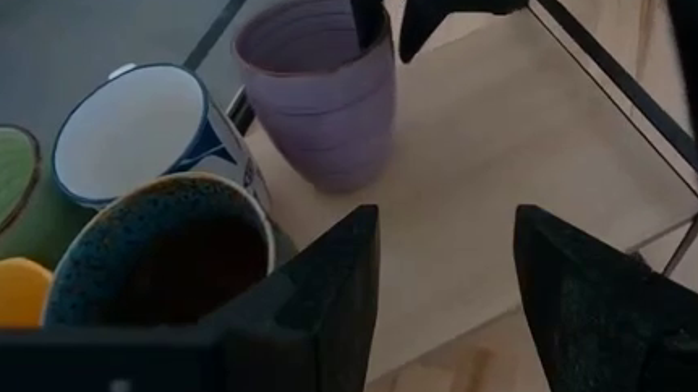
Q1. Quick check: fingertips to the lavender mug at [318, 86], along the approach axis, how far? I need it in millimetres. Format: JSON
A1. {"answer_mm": 161}

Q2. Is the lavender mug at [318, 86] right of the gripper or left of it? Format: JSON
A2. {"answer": "left"}

